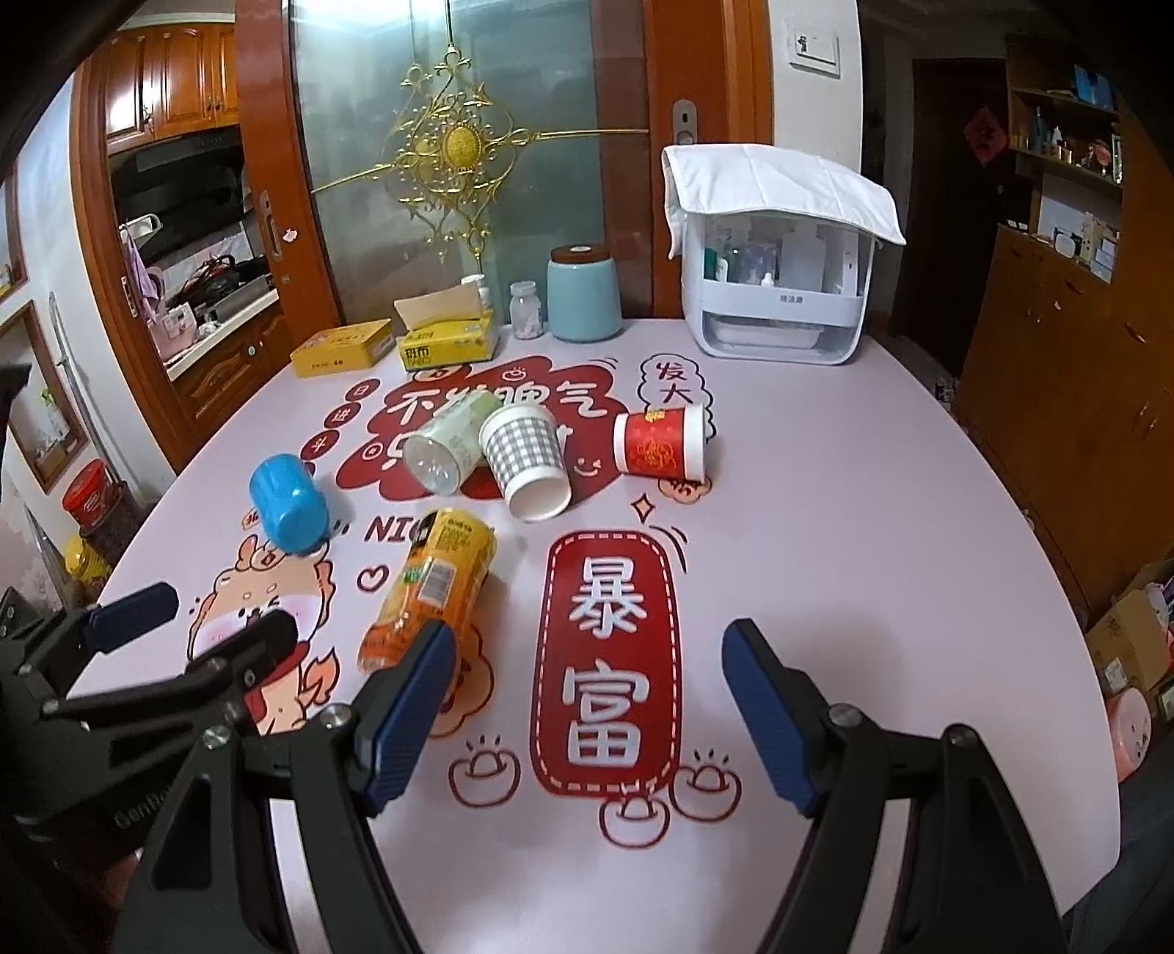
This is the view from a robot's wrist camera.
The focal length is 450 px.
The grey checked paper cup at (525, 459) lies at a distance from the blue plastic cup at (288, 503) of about 22.0 cm.
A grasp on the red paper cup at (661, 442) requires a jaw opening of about 7.9 cm.
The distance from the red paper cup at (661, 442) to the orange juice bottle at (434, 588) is 21.4 cm.
